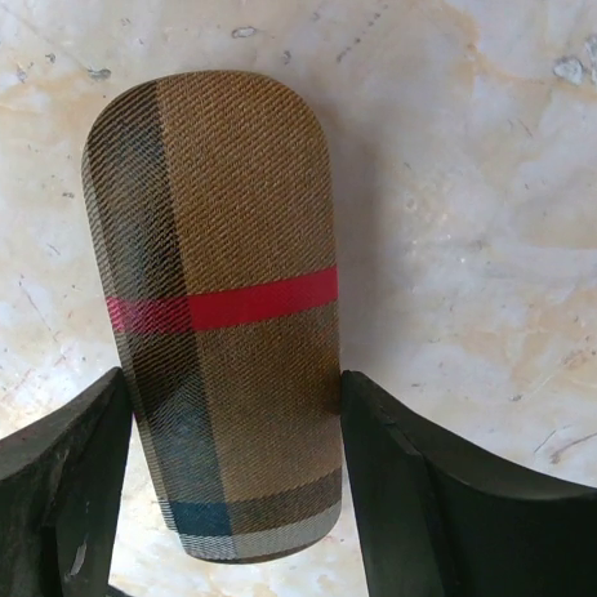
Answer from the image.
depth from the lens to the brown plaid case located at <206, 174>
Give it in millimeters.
112 millimeters.
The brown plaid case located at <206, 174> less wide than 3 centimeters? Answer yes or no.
No.
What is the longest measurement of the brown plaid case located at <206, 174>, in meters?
0.130 meters.
